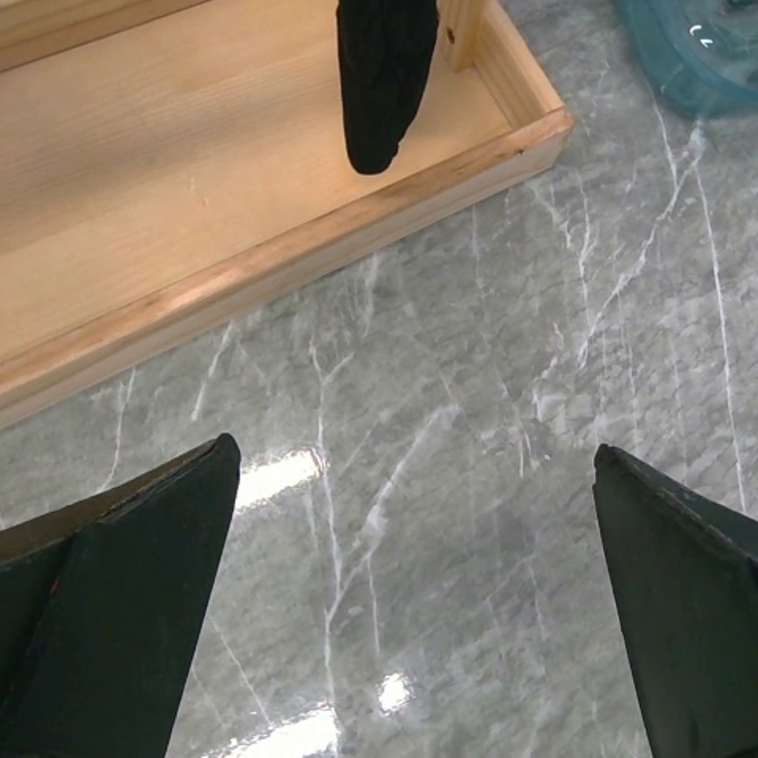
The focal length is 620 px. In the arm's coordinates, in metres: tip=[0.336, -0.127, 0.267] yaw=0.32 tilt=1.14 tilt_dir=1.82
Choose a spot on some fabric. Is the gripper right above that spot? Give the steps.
Fabric: at (384, 35)
Where the gripper would land: (372, 508)
Offset right in the picture ≈ -0.010 m
Offset up in the picture ≈ 0.173 m
Picture right, in the arm's axes = (cos(yaw), sin(yaw)) = (cos(0.32), sin(0.32)) = (0.949, 0.315)
Picture up, in the arm's axes = (-sin(yaw), cos(yaw)) = (-0.315, 0.949)
Move = offset right × picture right + offset up × picture up = -0.010 × (0.949, 0.315) + 0.173 × (-0.315, 0.949) = (-0.064, 0.161) m
Goal = tip + move = (0.336, -0.127) + (-0.064, 0.161) = (0.272, 0.034) m
Distance to move = √((-0.064)² + 0.161²) = 0.173 m
Lined up (within 0.02 m)? 0.173 ≥ 0.02, so no
